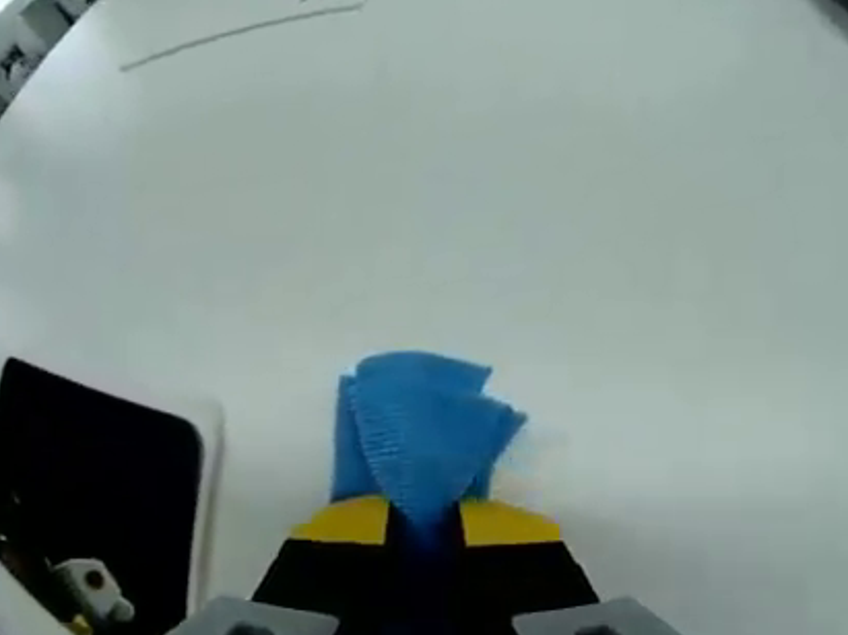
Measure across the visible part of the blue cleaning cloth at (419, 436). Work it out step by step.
True size ≈ 4.5 cm
Edges: (338, 407), (495, 464)
Apparent size = sqrt((495 - 338)^2 + (464 - 407)^2) = 167 px
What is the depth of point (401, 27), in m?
0.270
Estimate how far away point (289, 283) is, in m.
0.203
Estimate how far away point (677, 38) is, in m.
0.225
